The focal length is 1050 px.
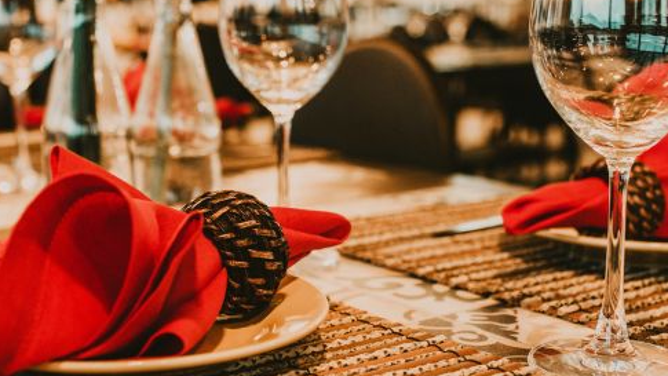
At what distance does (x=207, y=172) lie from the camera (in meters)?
1.02

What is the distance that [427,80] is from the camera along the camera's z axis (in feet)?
5.25

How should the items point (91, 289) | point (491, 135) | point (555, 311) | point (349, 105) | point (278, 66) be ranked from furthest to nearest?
point (491, 135)
point (349, 105)
point (278, 66)
point (555, 311)
point (91, 289)

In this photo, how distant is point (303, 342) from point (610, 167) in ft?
0.63

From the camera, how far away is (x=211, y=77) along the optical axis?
3.22 m

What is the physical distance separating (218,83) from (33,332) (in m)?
2.86

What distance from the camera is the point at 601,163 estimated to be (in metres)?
0.84

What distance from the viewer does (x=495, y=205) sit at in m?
1.07

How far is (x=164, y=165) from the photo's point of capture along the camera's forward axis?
3.32 feet

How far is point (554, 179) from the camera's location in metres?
4.76

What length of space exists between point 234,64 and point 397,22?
657 cm

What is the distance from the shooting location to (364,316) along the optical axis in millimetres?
646

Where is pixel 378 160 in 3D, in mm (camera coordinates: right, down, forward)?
(69, -43, 1653)

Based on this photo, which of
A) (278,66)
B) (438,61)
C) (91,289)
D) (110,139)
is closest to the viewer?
(91,289)

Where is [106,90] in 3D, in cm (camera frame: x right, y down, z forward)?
(-21, -9, 98)

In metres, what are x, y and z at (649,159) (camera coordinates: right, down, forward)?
(0.26, -0.02, 0.89)

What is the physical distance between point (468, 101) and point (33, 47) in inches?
147

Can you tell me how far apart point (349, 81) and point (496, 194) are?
646 millimetres

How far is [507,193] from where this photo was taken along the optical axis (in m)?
1.16

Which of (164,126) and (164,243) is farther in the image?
(164,126)

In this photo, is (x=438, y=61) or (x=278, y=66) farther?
(x=438, y=61)

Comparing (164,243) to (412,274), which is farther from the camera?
(412,274)

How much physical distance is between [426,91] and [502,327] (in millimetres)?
965
